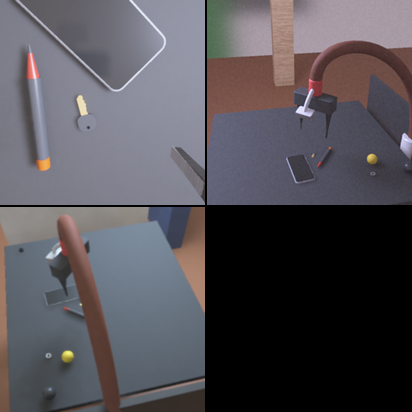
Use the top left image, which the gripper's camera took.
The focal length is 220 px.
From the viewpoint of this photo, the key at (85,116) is 241 millimeters away.
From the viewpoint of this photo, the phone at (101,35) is 212 millimeters away.
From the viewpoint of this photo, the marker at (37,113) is 220 millimeters away.
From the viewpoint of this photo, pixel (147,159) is 272 millimeters away.
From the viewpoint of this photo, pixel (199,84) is 250 millimeters away.
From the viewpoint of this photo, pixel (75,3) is 200 millimeters away.
